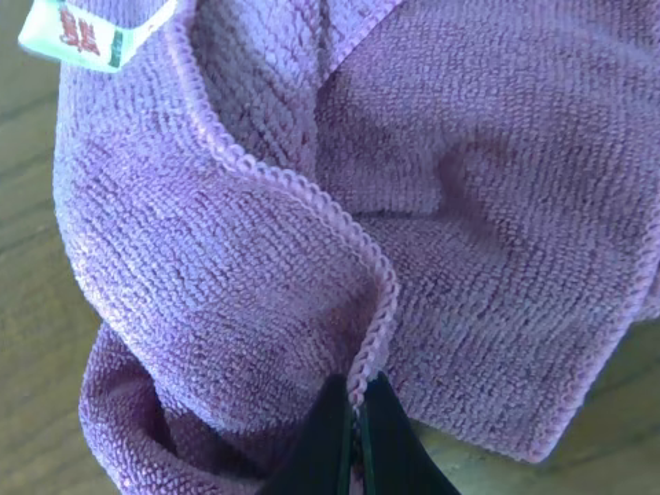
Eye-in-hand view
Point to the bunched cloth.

<491, 206>

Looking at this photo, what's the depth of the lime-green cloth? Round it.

I'd need a view that shows the lime-green cloth, and this one doesn't.

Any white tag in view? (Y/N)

Y

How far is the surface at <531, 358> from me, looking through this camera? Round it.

Approximately 10 cm

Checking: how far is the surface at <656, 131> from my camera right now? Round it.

Approximately 9 cm

